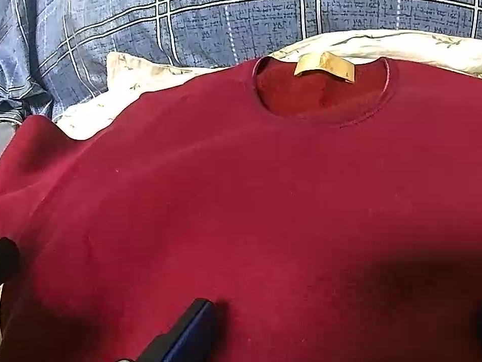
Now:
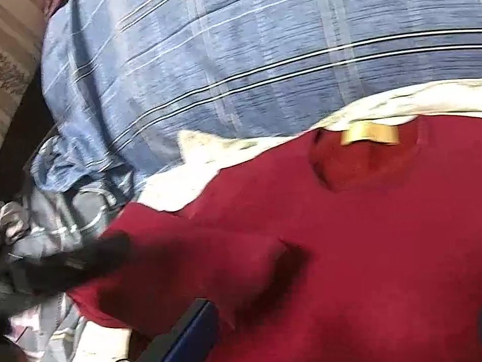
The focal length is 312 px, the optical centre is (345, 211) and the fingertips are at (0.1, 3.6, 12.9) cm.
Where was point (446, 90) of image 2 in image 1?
[418, 40]
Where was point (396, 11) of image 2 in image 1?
out of view
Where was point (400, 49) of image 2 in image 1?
out of view
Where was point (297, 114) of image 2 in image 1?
[244, 44]
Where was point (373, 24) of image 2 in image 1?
out of view
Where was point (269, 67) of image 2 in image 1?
out of view
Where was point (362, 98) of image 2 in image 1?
[321, 34]
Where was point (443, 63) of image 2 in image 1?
[419, 13]
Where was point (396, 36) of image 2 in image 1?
out of view
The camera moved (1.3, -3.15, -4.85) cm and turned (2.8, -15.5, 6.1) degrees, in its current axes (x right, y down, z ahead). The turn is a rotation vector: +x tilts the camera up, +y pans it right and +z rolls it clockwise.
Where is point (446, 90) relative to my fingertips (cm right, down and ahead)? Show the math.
In image 1: (418, 40)
Lens distortion: too large to triangulate
Depth by eye ≈ 26.8 cm
Right of the camera ≈ 9.5 cm
Down from the camera ≈ -11.4 cm
Offset = (right, down, depth) − fingertips = (9.5, -11.4, 26.8) − (0.1, 3.6, 12.9) = (9.4, -15.0, 13.9) cm
Between the fingers? no
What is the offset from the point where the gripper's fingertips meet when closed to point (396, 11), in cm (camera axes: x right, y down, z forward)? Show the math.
In image 1: out of view, so can't triangulate
Depth by eye ≈ 24.5 cm
Right of the camera ≈ 4.8 cm
Down from the camera ≈ -18.7 cm
Offset = (right, down, depth) − fingertips = (4.8, -18.7, 24.5) − (0.1, 3.6, 12.9) = (4.7, -22.3, 11.6) cm
Between the fingers? no
